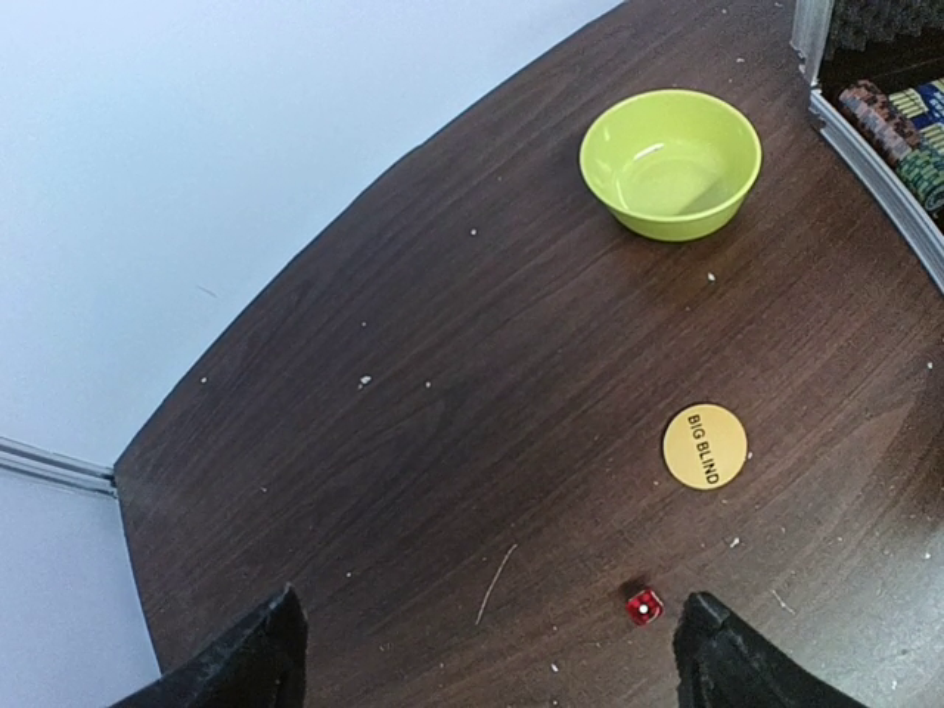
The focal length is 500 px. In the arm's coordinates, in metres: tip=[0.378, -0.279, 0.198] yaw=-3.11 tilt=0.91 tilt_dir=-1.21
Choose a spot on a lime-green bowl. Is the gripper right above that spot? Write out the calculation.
Lime-green bowl: at (670, 158)
Spot straight below the gripper: (616, 591)
Offset right in the picture: about 0.073 m
Offset up in the picture: about 0.272 m
Picture right, in the arm's axes = (cos(yaw), sin(yaw)) = (cos(-3.11), sin(-3.11)) = (-1.000, -0.032)
Picture up, in the arm's axes = (-sin(yaw), cos(yaw)) = (0.032, -1.000)
Move = offset right * picture right + offset up * picture up = 0.073 * (-1.000, -0.032) + 0.272 * (0.032, -1.000) = (-0.064, -0.274) m
Target = tip + move = (0.378, -0.279) + (-0.064, -0.274) = (0.314, -0.553) m
Distance to move = sqrt((-0.064)^2 + (-0.274)^2) = 0.281 m
Lined up (within 0.02 m)? 0.281 >= 0.02, so no
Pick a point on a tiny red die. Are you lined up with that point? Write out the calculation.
Tiny red die: at (643, 605)
Spot straight below the gripper: (616, 591)
Offset right in the picture: about 0.016 m
Offset up in the picture: about -0.008 m
Picture right, in the arm's axes = (cos(yaw), sin(yaw)) = (cos(-3.11), sin(-3.11)) = (-1.000, -0.032)
Picture up, in the arm's axes = (-sin(yaw), cos(yaw)) = (0.032, -1.000)
Move = offset right * picture right + offset up * picture up = 0.016 * (-1.000, -0.032) + (-0.008) * (0.032, -1.000) = (-0.016, 0.007) m
Target = tip + move = (0.378, -0.279) + (-0.016, 0.007) = (0.362, -0.272) m
Distance to move = sqrt((-0.016)^2 + 0.007^2) = 0.017 m
Lined up (within 0.02 m)? 0.017 < 0.02, so yes
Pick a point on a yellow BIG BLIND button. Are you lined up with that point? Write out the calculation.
Yellow BIG BLIND button: at (705, 438)
Spot straight below the gripper: (616, 591)
Offset right in the picture: about 0.057 m
Offset up in the picture: about 0.080 m
Picture right, in the arm's axes = (cos(yaw), sin(yaw)) = (cos(-3.11), sin(-3.11)) = (-1.000, -0.032)
Picture up, in the arm's axes = (-sin(yaw), cos(yaw)) = (0.032, -1.000)
Move = offset right * picture right + offset up * picture up = 0.057 * (-1.000, -0.032) + 0.080 * (0.032, -1.000) = (-0.054, -0.082) m
Target = tip + move = (0.378, -0.279) + (-0.054, -0.082) = (0.324, -0.361) m
Distance to move = sqrt((-0.054)^2 + (-0.082)^2) = 0.098 m
Lined up (within 0.02 m)? 0.098 >= 0.02, so no
